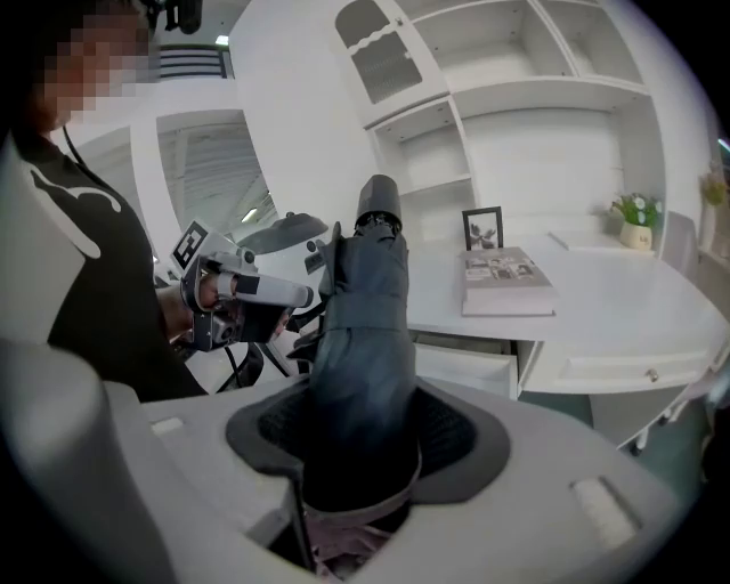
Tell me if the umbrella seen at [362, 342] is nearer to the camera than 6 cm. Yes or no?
no
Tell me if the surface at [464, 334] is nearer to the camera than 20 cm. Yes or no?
no
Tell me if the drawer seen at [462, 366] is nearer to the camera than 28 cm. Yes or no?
no
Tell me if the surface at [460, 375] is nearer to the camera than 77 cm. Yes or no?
yes
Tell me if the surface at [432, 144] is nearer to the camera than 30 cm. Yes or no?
no
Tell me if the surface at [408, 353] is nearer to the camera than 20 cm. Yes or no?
yes
